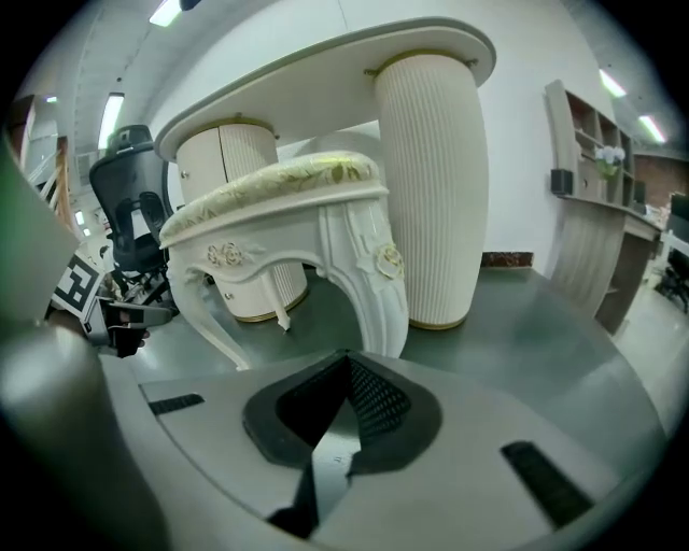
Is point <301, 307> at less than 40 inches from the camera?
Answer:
yes
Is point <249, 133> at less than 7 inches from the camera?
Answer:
no
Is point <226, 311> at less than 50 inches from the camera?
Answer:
yes
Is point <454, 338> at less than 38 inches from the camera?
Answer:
yes
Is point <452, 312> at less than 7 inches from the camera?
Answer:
no
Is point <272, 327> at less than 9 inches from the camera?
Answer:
no
